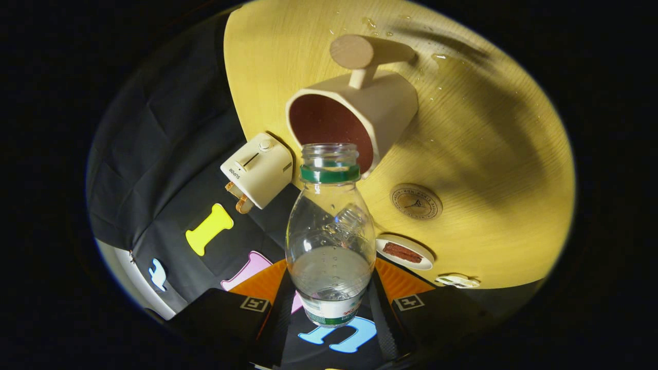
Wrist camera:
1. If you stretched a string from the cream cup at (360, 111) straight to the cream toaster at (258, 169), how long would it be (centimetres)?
Approximately 32.3 cm.
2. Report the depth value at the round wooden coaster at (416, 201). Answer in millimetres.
Its depth is about 260 mm.
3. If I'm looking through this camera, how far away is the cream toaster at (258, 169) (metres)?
About 0.347 m from the camera.
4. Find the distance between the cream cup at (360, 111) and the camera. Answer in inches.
Around 3.2 in.
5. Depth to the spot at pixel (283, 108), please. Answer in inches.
It's roughly 10.4 in from the lens.
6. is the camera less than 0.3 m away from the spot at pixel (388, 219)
no
